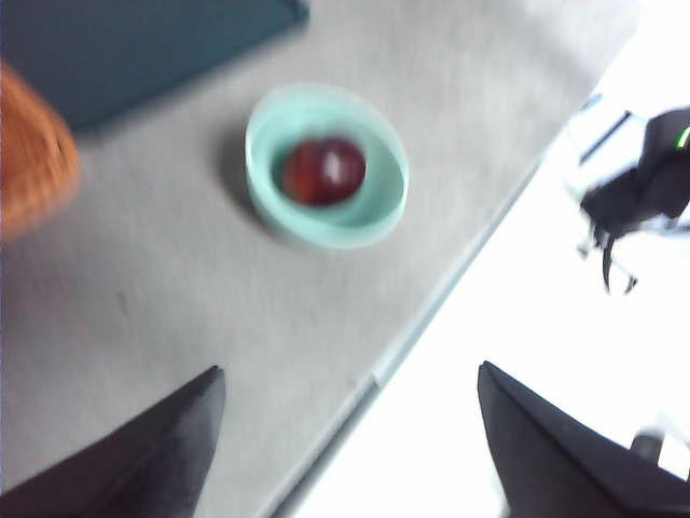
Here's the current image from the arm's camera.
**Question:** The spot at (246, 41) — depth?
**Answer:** 41.8 cm

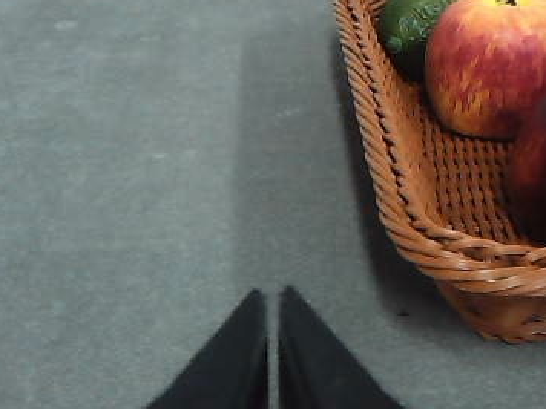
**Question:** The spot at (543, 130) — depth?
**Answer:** 26.8 cm

